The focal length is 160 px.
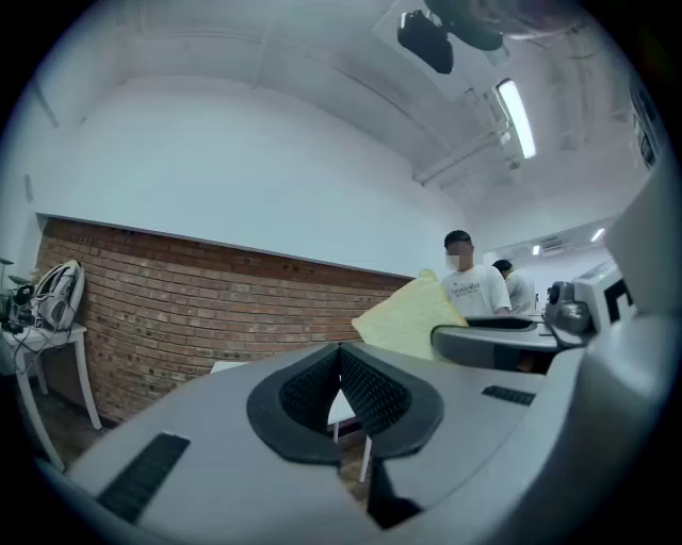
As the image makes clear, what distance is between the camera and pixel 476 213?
2.744 m

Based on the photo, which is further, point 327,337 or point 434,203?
point 434,203

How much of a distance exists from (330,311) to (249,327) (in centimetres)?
54.3

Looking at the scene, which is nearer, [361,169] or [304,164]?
[304,164]

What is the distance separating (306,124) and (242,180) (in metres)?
0.862

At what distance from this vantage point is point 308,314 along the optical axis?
1.038m

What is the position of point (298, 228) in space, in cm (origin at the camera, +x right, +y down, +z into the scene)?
(-25.6, -25.5, 95.6)

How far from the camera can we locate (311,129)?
44.68 inches

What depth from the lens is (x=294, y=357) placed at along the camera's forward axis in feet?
0.286

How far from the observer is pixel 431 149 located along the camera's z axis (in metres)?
1.720

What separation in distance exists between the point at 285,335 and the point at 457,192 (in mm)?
3476

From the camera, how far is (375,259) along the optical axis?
1.241m

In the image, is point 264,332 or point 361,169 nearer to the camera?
point 264,332

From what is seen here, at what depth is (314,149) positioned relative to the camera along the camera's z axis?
43.94 inches

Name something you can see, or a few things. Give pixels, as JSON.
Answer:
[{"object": "slice", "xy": [411, 319]}]

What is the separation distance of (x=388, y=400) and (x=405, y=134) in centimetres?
243.8

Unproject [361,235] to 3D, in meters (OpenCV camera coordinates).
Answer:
(0.162, -0.259, 1.205)

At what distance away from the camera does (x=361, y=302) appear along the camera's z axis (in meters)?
1.268
